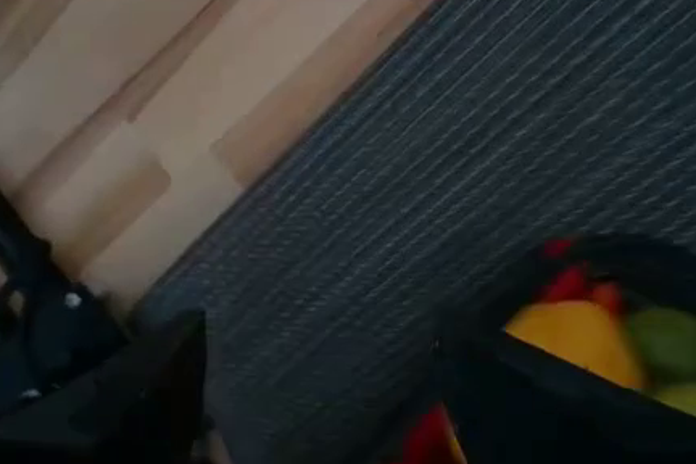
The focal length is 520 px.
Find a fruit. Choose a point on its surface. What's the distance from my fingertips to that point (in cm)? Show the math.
Where the fingertips would meet: pixel (325, 336), depth ≈ 11.0 cm
Fruit: pixel (669, 335), depth ≈ 18.6 cm
Forward = object depth - fingertip depth = 18.6 - 11.0 = 7.6 cm
Right of the fingertips ≈ 13.1 cm
Down from the fingertips ≈ 1.4 cm
Total distance = sqrt(forward^2 + right^2 + down^2) = sqrt(7.6^2 + 13.1^2 + 1.4^2) = 15.2 cm
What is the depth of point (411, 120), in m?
0.246
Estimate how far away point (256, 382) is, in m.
0.304
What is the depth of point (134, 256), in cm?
31.0
